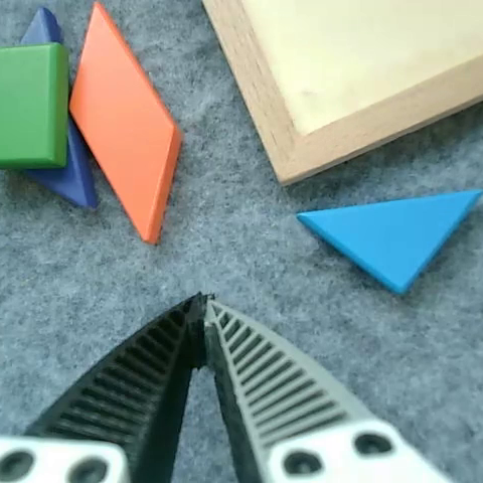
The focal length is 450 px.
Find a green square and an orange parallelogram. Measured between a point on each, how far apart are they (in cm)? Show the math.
Green square: pixel (9, 106), depth: about 12.7 cm
Orange parallelogram: pixel (124, 121), depth: about 12.9 cm
Gap across the image: about 3.2 cm
Depth gap = 12.9 - 12.7 = 0.2 cm
Total distance = sqrt(gap across the image^2 + depth gap^2) = sqrt(3.2^2 + 0.2^2) = 3.2 cm
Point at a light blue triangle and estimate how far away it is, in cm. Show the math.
Pixel: (395, 234)
Edges: (389, 201), (401, 293)
Size in pixels = sqrt((401 - 389)^2 + (293 - 201)^2) = 93 px
Actual size: about 2.3 cm
Distance from the camera = focal length * actual size / size in pixels = 450 * 2.3 / 93 = 11.1 cm
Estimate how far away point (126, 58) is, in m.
0.13
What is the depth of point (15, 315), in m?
0.14
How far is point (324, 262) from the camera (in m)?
0.12
